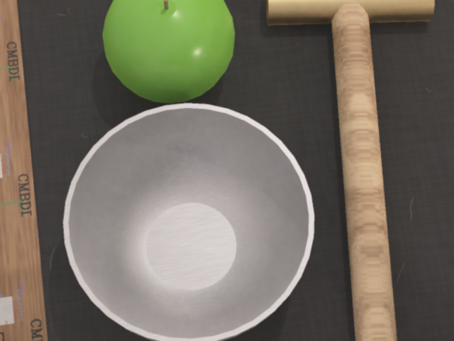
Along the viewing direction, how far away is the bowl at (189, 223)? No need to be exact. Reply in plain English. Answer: About 66 centimetres from the camera.
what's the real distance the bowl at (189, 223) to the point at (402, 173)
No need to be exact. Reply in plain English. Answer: Around 14 centimetres.
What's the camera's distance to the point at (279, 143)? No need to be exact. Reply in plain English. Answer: The depth is 62 centimetres.
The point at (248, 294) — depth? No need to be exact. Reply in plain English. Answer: 63 centimetres, roughly.
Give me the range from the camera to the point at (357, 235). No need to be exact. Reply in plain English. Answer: It's 64 centimetres away.
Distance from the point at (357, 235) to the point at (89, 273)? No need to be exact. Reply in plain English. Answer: Roughly 16 centimetres.
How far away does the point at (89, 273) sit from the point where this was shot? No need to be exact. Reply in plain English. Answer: Depth: 61 centimetres.
